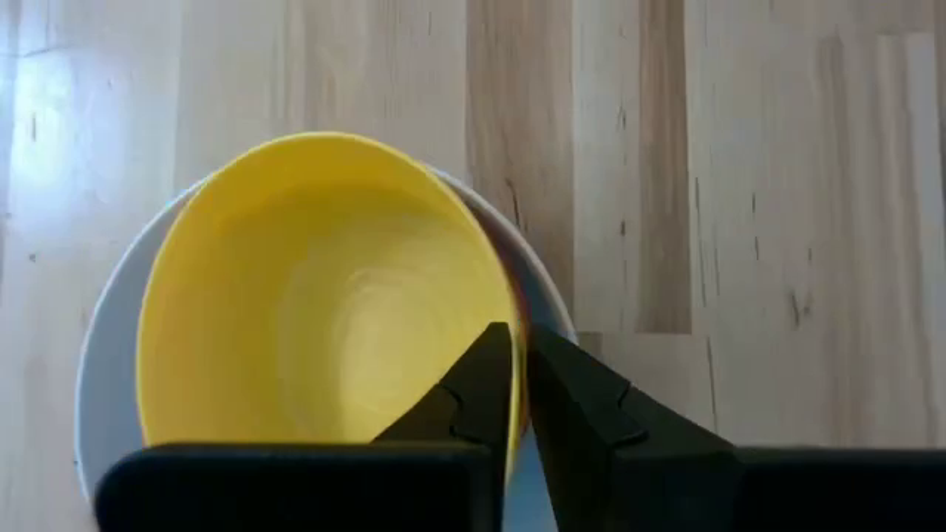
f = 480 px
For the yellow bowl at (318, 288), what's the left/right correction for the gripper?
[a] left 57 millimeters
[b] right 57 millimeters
a
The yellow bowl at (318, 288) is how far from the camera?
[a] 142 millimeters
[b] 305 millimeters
a
